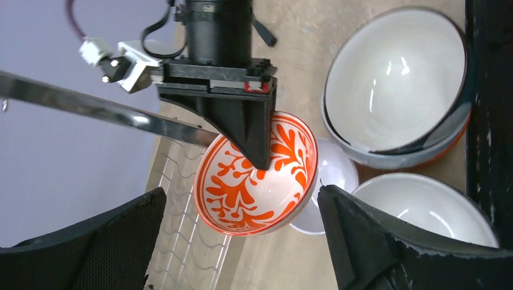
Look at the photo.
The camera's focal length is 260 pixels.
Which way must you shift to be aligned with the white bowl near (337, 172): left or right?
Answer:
Right.
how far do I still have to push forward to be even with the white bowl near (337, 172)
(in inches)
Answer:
4.6 in.
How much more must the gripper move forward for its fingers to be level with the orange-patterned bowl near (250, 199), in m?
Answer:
0.047 m.
